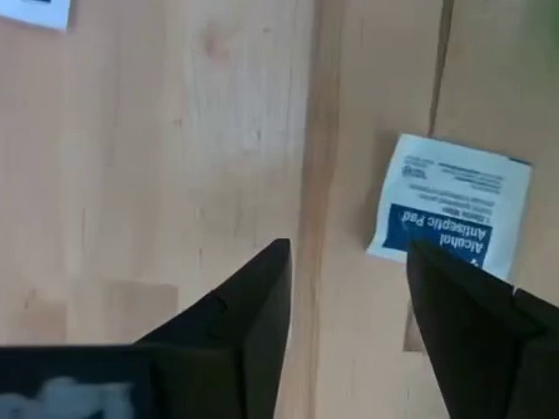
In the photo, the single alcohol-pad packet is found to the right of the gripper.
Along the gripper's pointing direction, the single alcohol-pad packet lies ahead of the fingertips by 4.0 centimeters.
